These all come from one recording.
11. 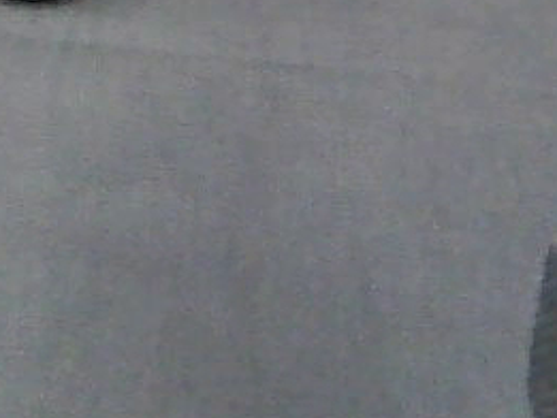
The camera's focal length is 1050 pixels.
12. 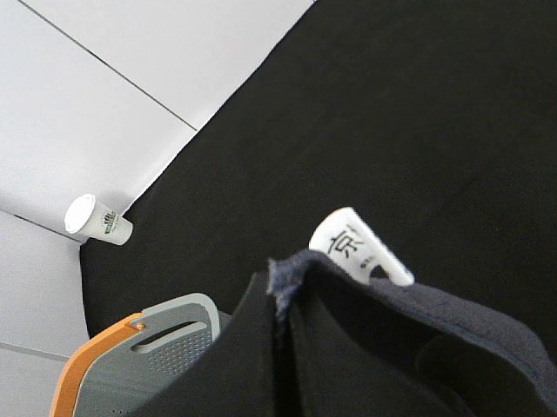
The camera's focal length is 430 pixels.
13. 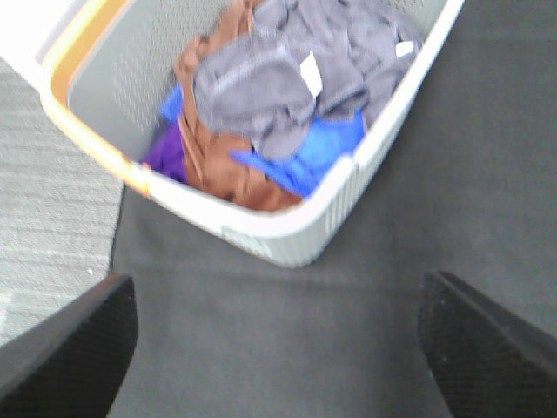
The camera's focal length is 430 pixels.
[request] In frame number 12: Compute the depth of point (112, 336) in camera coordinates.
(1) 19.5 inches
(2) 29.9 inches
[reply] 1
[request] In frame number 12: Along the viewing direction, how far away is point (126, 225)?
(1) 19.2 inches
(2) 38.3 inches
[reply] 2
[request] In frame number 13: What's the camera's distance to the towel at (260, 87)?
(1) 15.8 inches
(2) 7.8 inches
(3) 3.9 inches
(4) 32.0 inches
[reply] 1
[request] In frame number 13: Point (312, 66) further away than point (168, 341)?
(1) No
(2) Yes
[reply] 1
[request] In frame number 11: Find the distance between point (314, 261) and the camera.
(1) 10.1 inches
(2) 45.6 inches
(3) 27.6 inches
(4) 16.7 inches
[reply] 4
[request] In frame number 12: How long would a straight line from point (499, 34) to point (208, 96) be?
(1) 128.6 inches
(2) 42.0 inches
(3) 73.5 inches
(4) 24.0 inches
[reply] 4
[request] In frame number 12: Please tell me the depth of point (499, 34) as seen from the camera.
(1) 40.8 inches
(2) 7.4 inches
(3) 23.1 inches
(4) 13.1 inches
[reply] 3
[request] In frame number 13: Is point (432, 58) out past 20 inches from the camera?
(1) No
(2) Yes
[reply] 1
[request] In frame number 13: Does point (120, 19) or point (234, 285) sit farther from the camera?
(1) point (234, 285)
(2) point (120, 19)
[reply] 1
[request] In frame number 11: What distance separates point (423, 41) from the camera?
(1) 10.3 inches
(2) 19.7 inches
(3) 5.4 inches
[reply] 2
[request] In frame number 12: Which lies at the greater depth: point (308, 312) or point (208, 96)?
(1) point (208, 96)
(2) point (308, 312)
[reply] 1
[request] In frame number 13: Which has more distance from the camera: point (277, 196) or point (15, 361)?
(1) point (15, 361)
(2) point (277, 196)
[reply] 2
